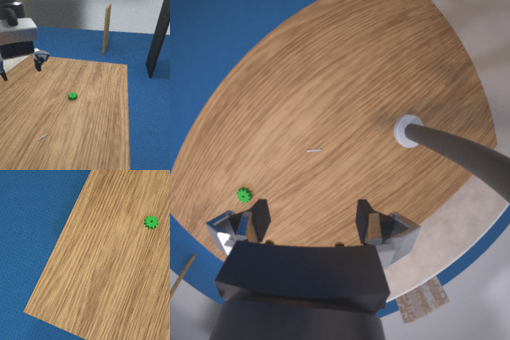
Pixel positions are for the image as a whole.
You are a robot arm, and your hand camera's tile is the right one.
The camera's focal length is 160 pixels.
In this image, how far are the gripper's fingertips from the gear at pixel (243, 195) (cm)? Around 38.2 cm, I'd say.
